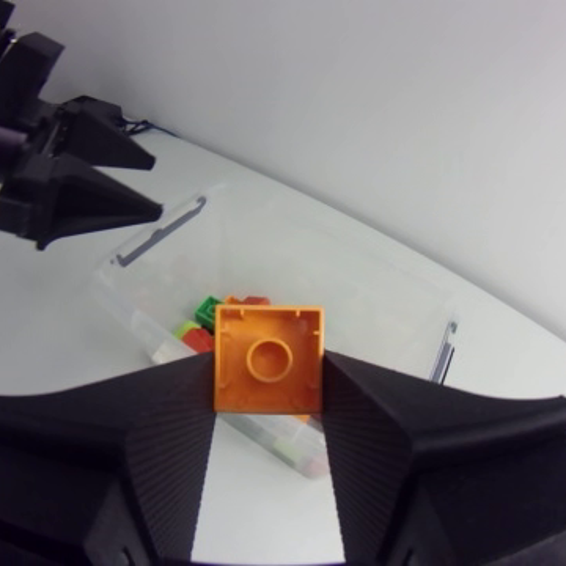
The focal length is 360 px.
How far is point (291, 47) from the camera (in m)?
0.535
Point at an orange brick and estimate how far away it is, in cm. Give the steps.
Position in the image: (268, 337)
Edge pixels: (268, 413), (270, 307)
Apparent size = √((270 - 268)² + (413 - 307)²) = 106 px
True size ≈ 3.1 cm
Distance = focal length · true size / apparent size = 360 · 3.1 / 106 = 10.5 cm
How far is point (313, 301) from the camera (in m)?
0.387
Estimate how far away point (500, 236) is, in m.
0.493
